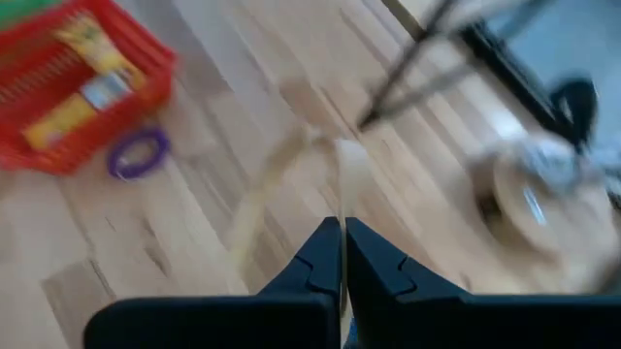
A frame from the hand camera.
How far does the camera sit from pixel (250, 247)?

Maybe 11.3 inches.

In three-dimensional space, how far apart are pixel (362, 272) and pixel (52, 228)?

It's about 11.7 inches.

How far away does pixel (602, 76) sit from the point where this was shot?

Somewhere near 17.5 inches.

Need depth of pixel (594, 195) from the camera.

It's about 13.1 inches away.

